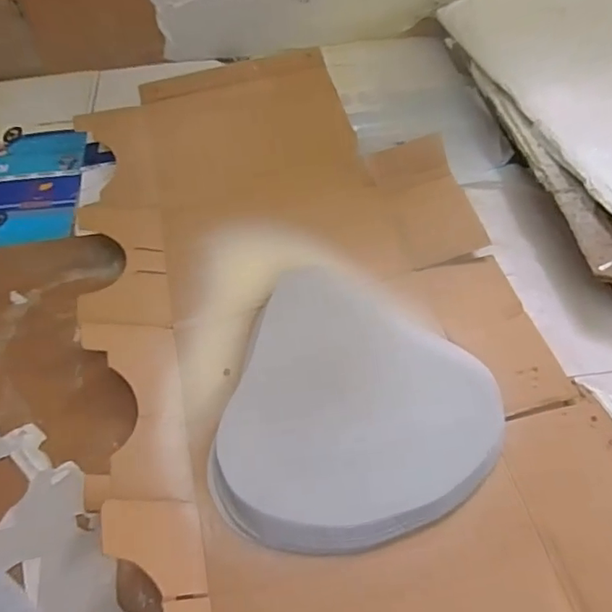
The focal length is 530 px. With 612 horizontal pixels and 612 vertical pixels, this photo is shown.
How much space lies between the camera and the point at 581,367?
68.5 centimetres

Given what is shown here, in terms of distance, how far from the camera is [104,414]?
2.227 feet

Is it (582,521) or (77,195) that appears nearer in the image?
(582,521)

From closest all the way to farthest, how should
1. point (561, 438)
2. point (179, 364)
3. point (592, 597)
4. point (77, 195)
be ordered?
point (592, 597), point (561, 438), point (179, 364), point (77, 195)

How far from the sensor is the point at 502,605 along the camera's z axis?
55.9 centimetres

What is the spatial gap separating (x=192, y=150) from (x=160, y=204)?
120 mm

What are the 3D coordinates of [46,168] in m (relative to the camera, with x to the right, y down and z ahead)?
(-0.474, -0.252, 0.971)

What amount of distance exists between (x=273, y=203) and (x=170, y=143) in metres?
0.23

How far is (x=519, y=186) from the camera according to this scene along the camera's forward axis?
860 mm

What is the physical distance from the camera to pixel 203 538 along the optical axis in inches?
23.24

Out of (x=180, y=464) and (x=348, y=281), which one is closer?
(x=180, y=464)

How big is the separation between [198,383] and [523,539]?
1.390 ft

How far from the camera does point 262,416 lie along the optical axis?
60.9cm

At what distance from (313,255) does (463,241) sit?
22.5 cm

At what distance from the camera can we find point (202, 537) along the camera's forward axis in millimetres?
590

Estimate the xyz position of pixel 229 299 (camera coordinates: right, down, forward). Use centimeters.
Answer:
(-11.1, -0.9, 77.2)

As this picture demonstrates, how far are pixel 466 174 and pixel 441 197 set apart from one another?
0.10 m

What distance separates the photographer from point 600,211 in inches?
28.97

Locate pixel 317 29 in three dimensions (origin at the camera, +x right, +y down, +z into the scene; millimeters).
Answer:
(25, -577, 1108)

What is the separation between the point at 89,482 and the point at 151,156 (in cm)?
55.7

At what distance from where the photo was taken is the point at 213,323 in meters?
0.75

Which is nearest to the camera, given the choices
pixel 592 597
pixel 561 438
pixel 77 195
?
pixel 592 597

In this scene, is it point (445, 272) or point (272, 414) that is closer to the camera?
point (272, 414)
